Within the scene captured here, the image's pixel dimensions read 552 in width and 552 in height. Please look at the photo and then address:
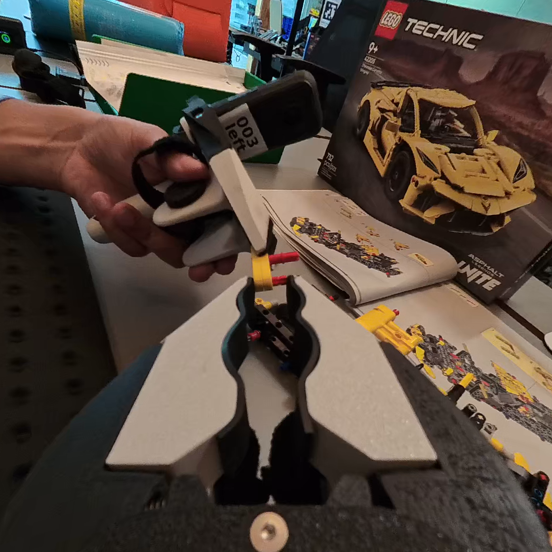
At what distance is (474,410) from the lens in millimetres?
226

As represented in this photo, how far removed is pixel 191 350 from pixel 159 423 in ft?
0.082

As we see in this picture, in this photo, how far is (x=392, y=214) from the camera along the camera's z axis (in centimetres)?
51.7

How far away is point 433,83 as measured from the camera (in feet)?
1.496

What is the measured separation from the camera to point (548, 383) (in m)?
0.316

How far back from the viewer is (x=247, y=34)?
4.904 ft

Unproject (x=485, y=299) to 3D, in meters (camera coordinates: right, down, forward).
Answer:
(0.271, 0.033, 0.416)

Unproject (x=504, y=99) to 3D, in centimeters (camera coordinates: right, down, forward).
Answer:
(25.9, -19.6, 39.2)

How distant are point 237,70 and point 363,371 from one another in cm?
74.0

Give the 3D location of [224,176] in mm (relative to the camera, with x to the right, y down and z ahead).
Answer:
(-27, -50, 174)

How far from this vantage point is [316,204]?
1.729 ft

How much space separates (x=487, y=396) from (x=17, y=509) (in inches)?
13.21

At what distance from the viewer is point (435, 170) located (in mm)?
458

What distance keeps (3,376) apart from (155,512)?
169 millimetres

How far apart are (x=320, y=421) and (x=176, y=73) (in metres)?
0.700

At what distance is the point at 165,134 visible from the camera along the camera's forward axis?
223mm

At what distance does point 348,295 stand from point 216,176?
22.1cm

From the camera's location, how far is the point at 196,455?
6.1 cm
